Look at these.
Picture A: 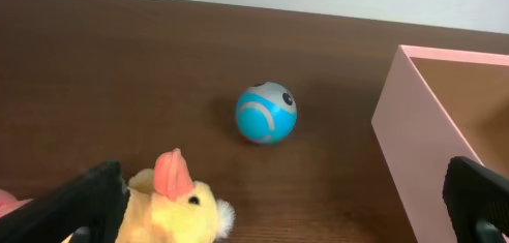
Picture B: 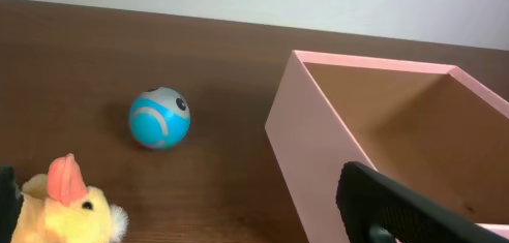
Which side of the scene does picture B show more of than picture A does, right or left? right
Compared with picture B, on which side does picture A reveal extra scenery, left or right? left
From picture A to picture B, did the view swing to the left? no
